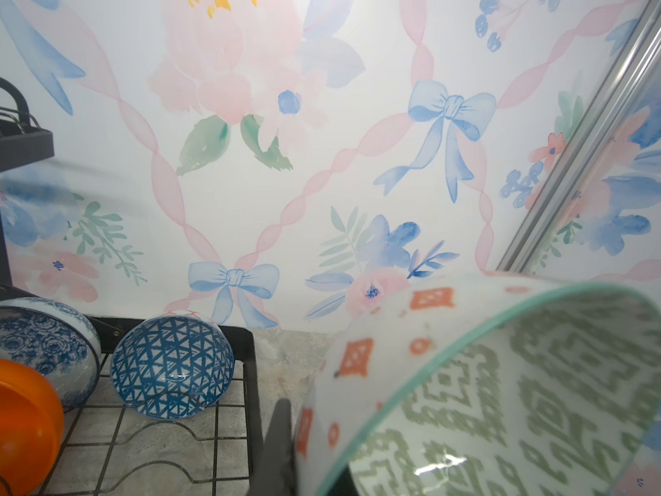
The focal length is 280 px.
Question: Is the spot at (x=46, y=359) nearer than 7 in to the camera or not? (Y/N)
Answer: N

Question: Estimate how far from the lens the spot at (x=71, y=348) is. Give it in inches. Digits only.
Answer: 10.3

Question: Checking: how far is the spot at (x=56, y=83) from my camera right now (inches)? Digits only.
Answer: 11.1

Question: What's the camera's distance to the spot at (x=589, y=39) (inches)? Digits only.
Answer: 18.1

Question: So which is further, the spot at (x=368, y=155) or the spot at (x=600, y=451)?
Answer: spot at (x=368, y=155)

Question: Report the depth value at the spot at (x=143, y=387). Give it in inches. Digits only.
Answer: 10.9

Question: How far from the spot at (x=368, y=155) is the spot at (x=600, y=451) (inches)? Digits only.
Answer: 15.0

